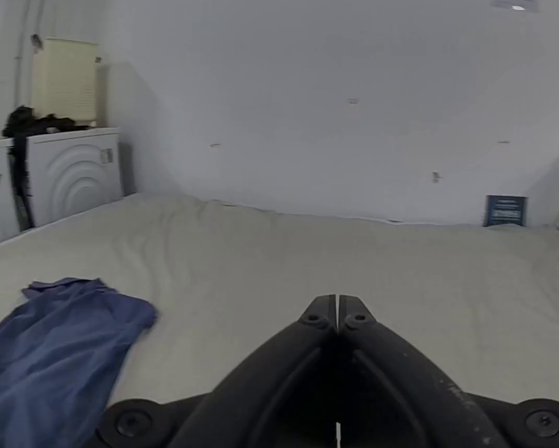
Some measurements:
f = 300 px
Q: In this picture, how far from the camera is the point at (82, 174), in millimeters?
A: 1257 mm from the camera.
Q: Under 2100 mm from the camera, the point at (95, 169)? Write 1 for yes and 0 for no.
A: 1
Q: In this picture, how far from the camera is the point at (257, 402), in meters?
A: Roughly 0.062 m from the viewpoint.
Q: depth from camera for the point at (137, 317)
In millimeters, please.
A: I'd say 522 mm.
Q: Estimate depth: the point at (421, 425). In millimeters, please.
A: Maybe 49 mm.
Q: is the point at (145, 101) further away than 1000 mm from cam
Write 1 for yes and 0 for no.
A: 1
